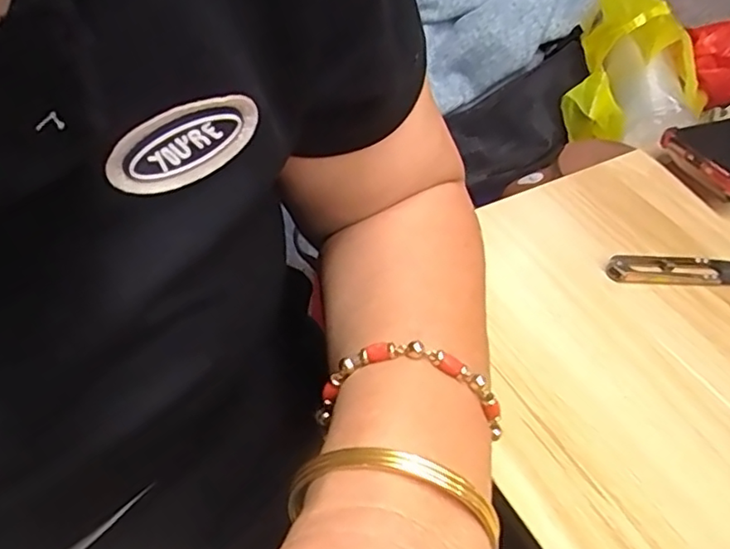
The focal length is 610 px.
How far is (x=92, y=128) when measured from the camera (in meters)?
0.137

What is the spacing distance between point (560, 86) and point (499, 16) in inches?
3.95

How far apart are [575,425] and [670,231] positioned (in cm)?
17.7

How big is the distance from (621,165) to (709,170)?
6.0 cm

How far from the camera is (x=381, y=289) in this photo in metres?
0.235

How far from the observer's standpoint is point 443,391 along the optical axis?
0.656ft

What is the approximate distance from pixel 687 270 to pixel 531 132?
29.7cm

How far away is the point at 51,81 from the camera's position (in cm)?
13.4

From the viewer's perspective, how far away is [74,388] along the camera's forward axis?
0.182m

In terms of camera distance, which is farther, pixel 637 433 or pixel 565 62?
pixel 565 62

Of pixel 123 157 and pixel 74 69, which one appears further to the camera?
pixel 123 157

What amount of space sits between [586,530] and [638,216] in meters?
0.231

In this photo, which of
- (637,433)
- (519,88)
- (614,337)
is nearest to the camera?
(637,433)

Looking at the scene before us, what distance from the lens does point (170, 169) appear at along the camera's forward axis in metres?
0.167

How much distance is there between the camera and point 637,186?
448 mm

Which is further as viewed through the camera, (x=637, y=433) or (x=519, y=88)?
(x=519, y=88)

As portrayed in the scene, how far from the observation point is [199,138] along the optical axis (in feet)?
0.540

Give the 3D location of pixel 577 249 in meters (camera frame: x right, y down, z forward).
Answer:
(0.140, -0.017, 0.401)

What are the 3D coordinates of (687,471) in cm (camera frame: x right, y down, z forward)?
(15.9, 9.7, 29.7)

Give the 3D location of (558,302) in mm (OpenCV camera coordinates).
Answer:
(117, 17, 369)

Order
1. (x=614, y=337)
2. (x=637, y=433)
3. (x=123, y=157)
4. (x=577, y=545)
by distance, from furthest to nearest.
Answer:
(x=614, y=337) > (x=637, y=433) > (x=577, y=545) > (x=123, y=157)

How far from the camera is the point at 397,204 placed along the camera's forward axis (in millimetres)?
261

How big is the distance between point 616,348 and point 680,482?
80mm
